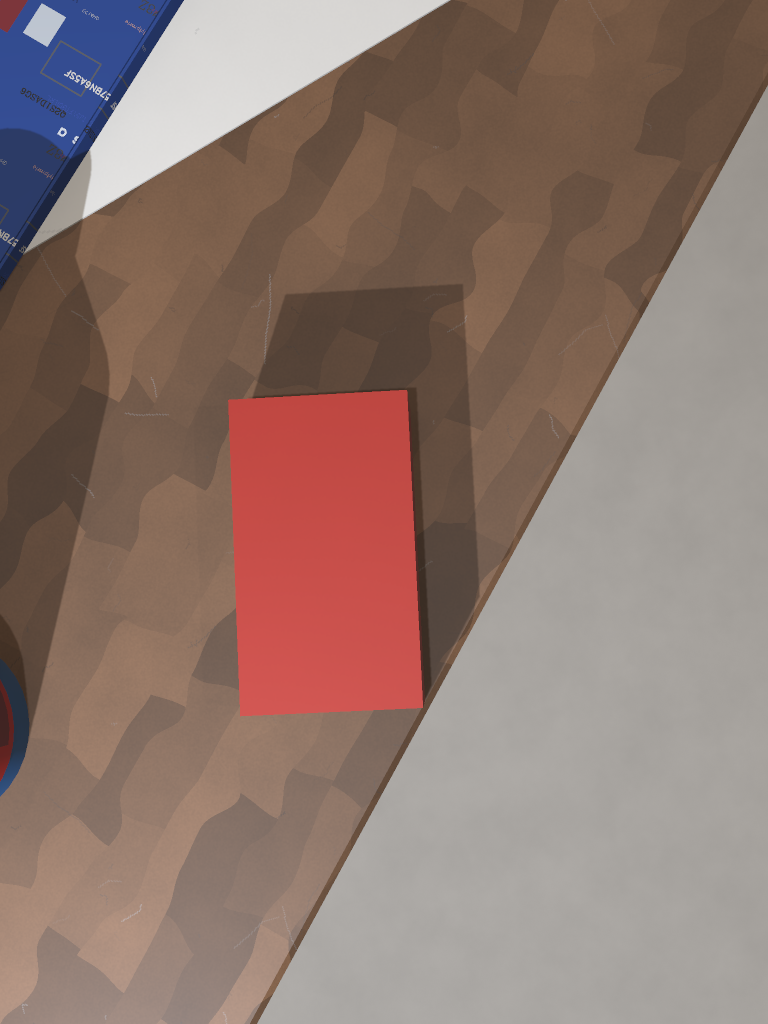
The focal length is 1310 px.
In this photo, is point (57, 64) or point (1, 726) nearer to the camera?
point (1, 726)

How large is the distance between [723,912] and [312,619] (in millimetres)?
1045

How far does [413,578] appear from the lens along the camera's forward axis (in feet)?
1.233

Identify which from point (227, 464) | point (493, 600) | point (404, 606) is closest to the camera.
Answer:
point (404, 606)

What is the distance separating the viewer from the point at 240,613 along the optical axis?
1.238 ft

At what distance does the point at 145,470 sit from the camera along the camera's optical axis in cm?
41.7

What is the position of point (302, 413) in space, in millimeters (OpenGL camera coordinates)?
(-24, 29, -381)

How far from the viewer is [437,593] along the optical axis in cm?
40.9

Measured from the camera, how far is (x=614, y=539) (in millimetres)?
1325

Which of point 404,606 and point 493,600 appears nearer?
point 404,606

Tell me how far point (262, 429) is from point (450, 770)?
979 mm

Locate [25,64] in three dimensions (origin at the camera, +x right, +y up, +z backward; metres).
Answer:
(-0.115, 0.143, -0.419)

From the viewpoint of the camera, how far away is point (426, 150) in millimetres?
421

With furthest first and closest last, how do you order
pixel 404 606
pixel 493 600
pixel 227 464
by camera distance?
1. pixel 493 600
2. pixel 227 464
3. pixel 404 606

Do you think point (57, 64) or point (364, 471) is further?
point (57, 64)

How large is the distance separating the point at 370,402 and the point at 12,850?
0.589 feet

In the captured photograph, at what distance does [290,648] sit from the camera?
376mm

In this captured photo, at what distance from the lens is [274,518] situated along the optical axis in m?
0.379

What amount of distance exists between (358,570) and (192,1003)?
146 mm

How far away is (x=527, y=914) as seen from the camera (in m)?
1.297

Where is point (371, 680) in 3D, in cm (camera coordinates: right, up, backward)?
(-0.4, -4.8, -37.4)

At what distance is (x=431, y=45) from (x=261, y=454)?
0.150 meters

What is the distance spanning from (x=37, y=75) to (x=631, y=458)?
3.234 ft
